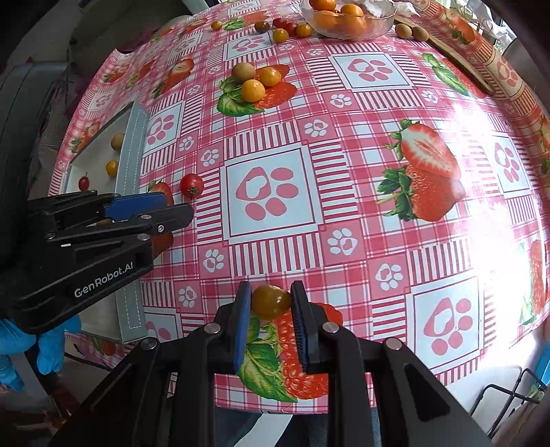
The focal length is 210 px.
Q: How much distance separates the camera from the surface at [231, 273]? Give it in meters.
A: 0.156
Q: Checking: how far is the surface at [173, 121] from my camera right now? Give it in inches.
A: 8.2
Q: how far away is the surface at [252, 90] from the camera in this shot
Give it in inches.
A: 6.4
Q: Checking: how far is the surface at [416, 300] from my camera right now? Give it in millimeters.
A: 114
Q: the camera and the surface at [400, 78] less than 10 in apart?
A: yes
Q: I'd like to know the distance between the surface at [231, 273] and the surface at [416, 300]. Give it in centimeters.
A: 13.7
